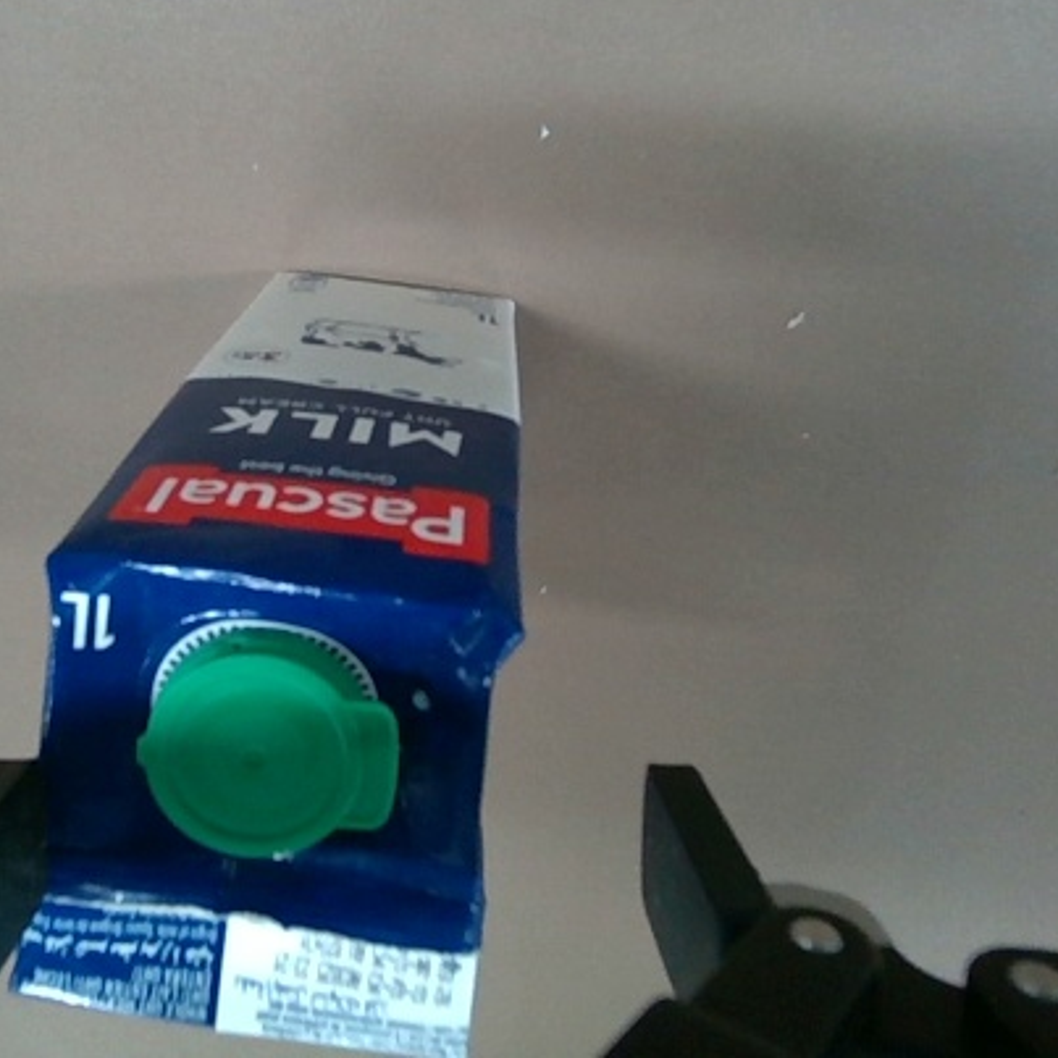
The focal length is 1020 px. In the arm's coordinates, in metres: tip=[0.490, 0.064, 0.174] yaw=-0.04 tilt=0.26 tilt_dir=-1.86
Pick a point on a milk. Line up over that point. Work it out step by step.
Milk: at (305, 584)
Going straight down, the gripper lands at: (343, 823)
Error right in the image ~ -0.003 m
Error up in the image ~ 0.046 m
Image right, in the arm's axes = (cos(yaw), sin(yaw)) = (cos(-0.04), sin(-0.04)) = (0.999, -0.040)
Image up, in the arm's axes = (-sin(yaw), cos(yaw)) = (0.040, 0.999)
Move = error right * image right + error up * image up = -0.003 * (0.999, -0.040) + 0.046 * (0.040, 0.999) = (-0.001, 0.046) m
Target = tip + move = (0.490, 0.064) + (-0.001, 0.046) = (0.489, 0.110) m
Length of the move = sqrt((-0.001)**2 + 0.046**2) = 0.046 m
Lined up already (within 0.02 m)? 0.046 >= 0.02, so no
